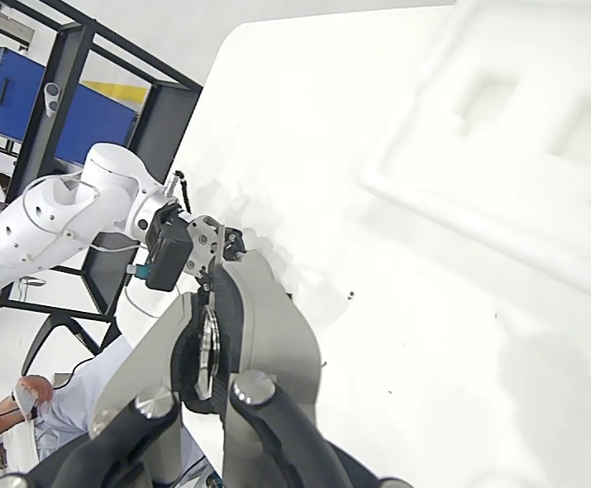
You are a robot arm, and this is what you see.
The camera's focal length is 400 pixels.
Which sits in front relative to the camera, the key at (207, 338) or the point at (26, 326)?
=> key at (207, 338)
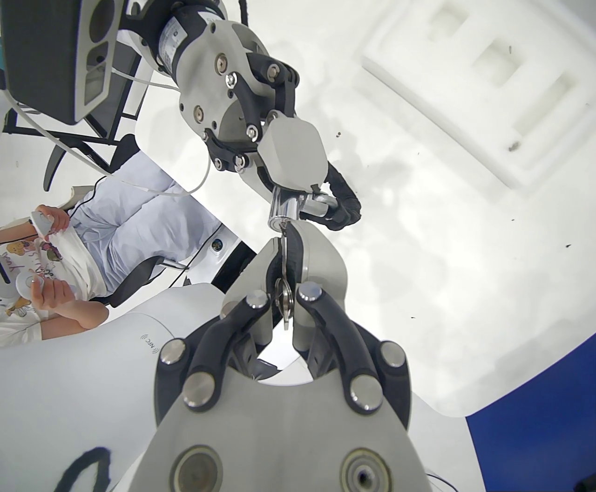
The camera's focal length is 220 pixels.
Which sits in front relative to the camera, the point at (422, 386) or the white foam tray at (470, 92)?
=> white foam tray at (470, 92)
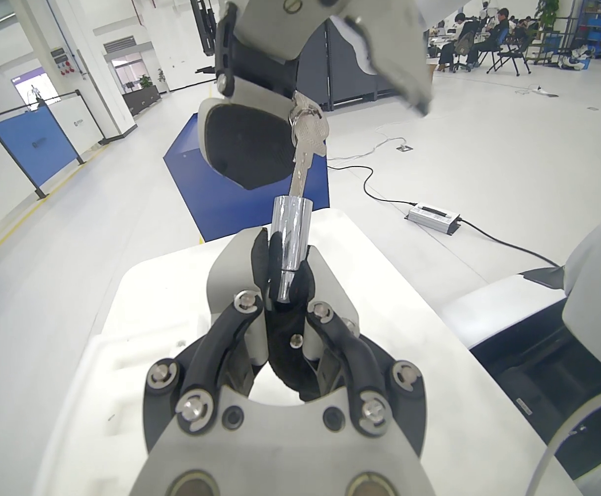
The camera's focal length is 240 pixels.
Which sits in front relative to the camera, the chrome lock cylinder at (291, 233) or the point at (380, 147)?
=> chrome lock cylinder at (291, 233)
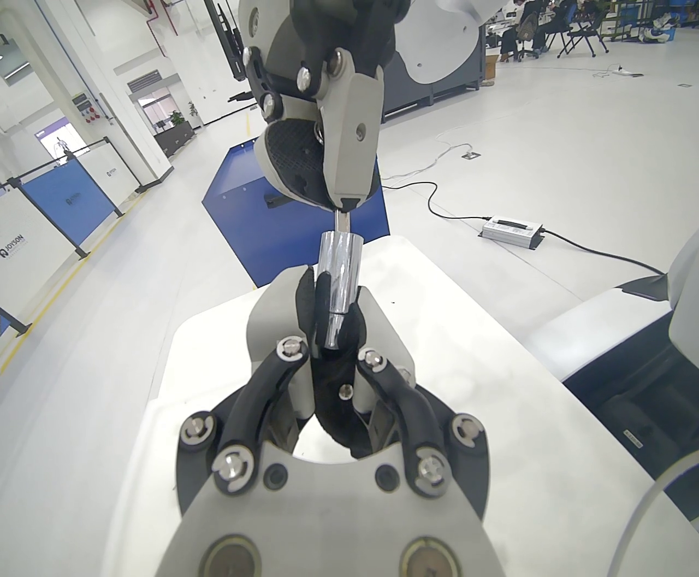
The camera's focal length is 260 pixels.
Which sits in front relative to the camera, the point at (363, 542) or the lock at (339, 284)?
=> point at (363, 542)
